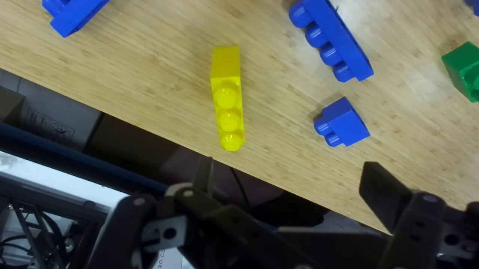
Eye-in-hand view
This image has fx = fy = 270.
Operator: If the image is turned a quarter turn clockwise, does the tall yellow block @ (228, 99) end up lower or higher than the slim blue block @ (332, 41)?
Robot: higher
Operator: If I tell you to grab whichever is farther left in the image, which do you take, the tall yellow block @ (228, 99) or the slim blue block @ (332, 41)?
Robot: the tall yellow block
